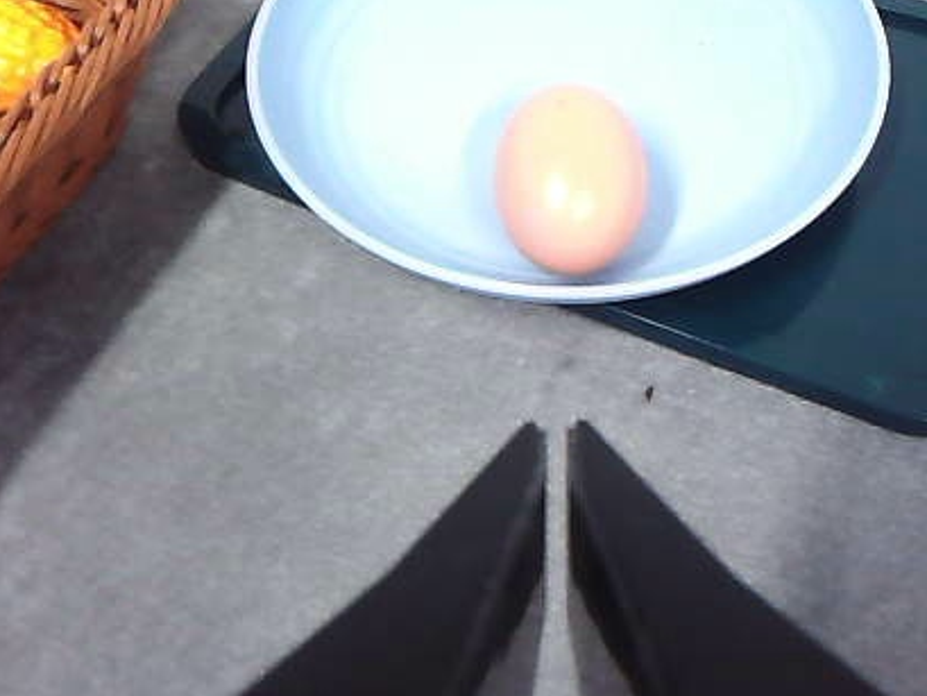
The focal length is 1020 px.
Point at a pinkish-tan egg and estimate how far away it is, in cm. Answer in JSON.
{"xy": [570, 153], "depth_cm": 27.5}
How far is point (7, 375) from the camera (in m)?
0.29
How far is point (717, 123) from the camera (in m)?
0.33
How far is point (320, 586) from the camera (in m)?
0.25
